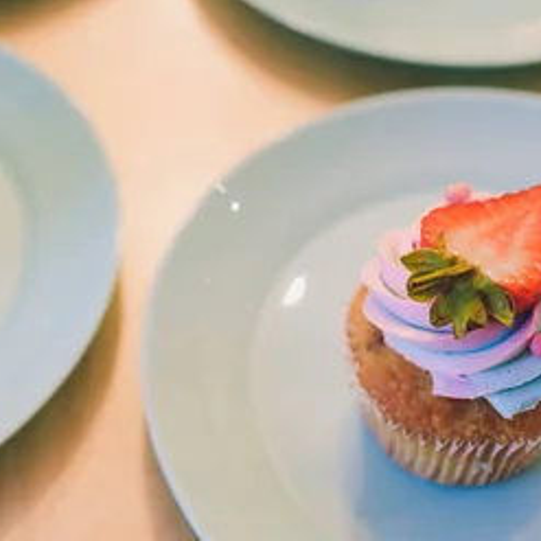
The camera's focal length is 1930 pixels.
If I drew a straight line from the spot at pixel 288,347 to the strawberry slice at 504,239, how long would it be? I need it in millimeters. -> 89
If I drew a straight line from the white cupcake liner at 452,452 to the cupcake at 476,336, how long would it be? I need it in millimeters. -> 39
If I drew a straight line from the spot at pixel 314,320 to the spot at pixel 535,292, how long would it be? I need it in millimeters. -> 92
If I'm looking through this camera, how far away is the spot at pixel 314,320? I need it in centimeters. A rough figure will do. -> 58
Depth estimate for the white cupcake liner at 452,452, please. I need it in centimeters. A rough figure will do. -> 53
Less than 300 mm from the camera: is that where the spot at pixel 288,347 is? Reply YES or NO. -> NO
